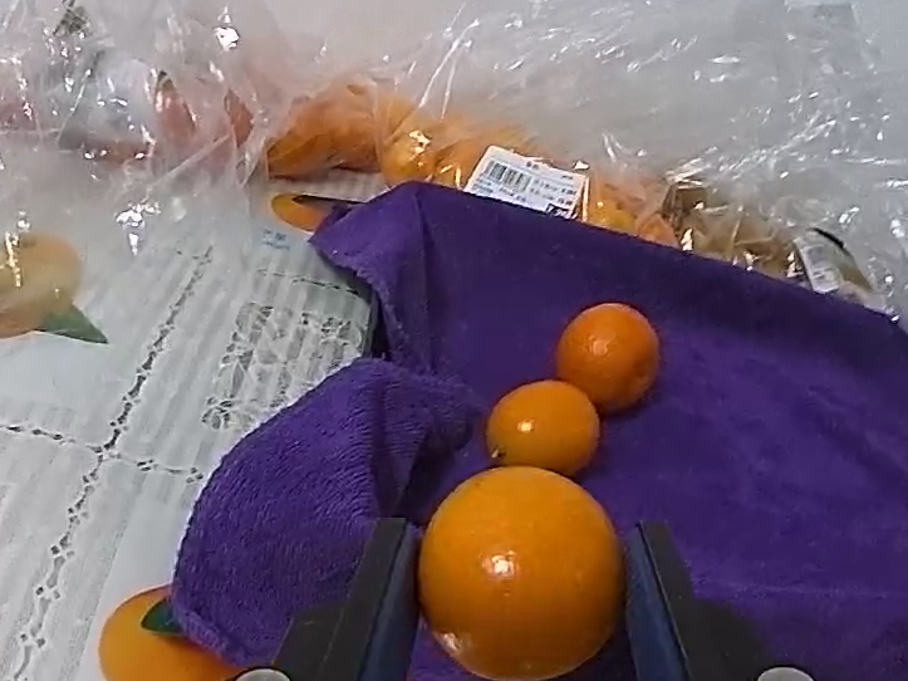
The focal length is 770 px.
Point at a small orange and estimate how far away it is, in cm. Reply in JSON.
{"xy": [549, 427], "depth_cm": 23.4}
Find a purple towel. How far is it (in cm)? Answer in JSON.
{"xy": [786, 422], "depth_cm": 32.5}
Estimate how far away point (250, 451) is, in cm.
18.2
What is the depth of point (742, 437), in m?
0.305
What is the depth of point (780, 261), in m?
0.409
